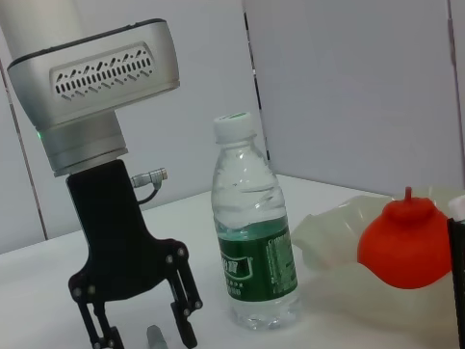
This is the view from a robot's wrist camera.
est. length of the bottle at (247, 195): 18.0 centimetres
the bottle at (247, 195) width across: 5.8 centimetres
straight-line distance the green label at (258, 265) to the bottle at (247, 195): 5.8 centimetres
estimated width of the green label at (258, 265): 5.6 centimetres
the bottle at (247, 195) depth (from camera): 46.7 centimetres
